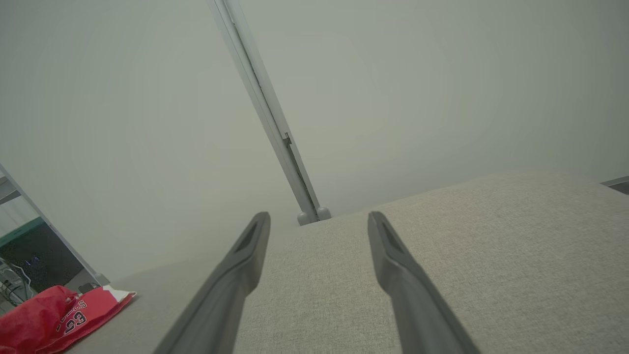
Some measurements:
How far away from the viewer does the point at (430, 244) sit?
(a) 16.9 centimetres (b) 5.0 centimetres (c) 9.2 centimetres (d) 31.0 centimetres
d
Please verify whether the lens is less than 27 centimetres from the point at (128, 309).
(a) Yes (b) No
b
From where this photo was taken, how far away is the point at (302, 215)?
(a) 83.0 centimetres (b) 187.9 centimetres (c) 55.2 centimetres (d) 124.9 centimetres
a
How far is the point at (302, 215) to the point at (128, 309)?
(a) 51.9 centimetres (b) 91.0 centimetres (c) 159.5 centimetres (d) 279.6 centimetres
a
